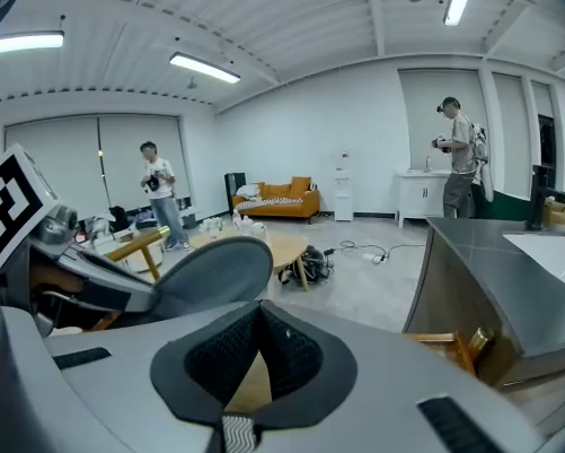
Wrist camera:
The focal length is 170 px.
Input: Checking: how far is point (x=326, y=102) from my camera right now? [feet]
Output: 8.3 ft
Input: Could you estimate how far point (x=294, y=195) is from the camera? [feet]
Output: 10.4 ft
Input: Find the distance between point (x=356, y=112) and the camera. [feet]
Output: 7.9 ft
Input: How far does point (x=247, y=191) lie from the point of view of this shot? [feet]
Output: 11.6 ft
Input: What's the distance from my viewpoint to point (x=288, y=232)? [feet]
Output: 8.4 ft
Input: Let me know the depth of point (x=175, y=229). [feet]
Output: 7.3 ft
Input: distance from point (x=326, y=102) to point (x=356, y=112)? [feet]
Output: 1.8 ft
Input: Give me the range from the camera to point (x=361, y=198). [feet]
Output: 9.2 ft
